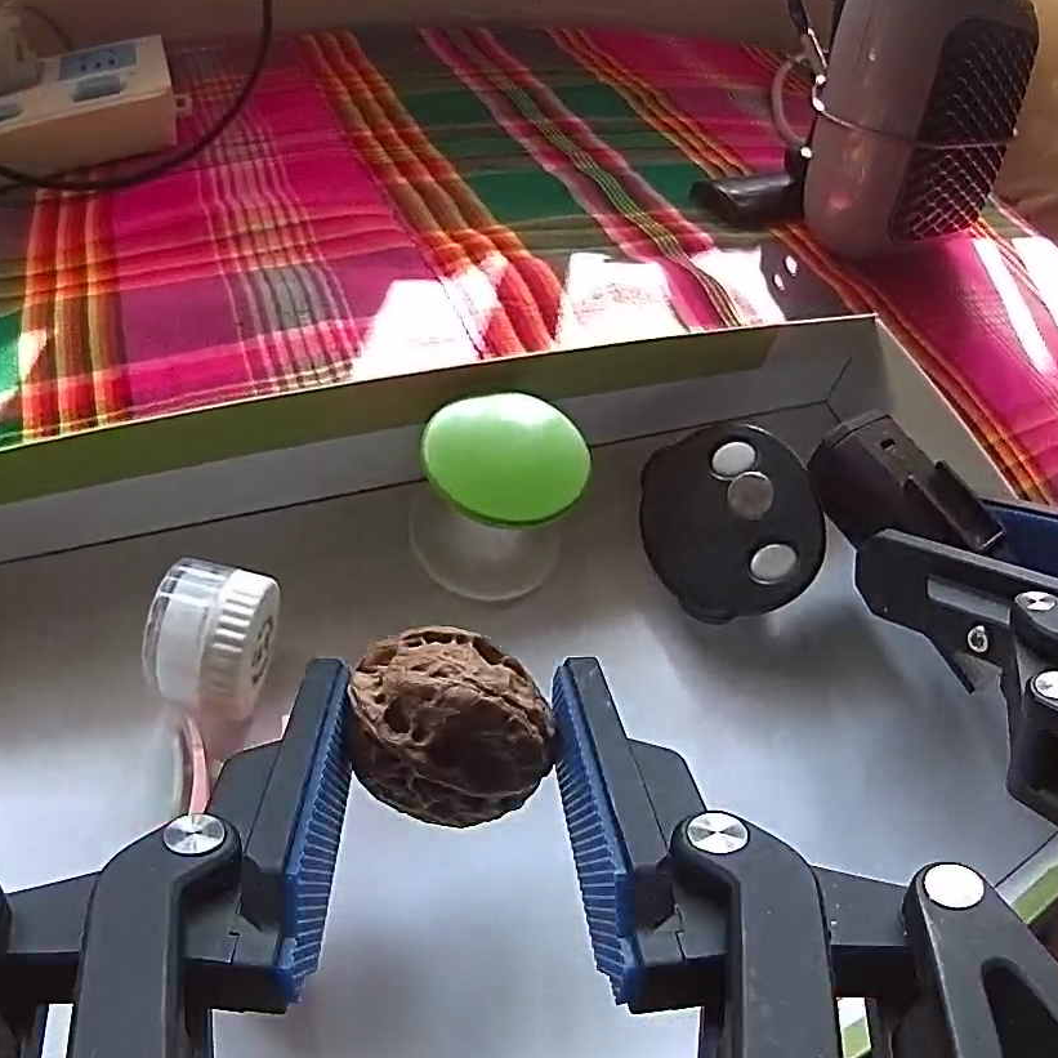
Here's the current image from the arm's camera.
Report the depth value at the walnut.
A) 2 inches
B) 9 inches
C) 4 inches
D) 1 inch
C
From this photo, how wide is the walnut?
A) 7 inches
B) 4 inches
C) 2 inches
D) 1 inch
D
